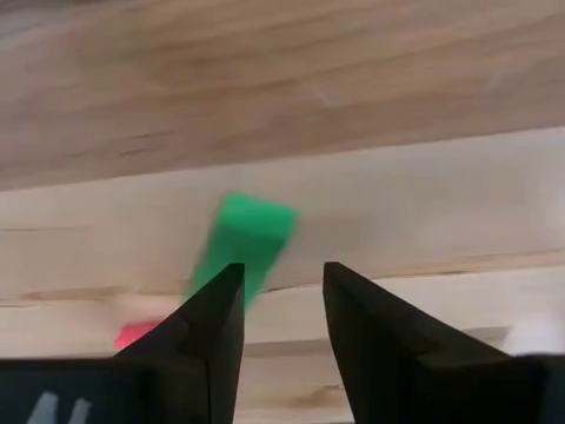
(1) With 2.2 centimetres more along my pointing direction, would I still be short of the green eraser @ (245, 244)? Write 1 for yes and 0 for no.
Solution: 0
(2) Which direction, left or right, aligns the end effector with the green eraser @ (245, 244)?
Solution: left
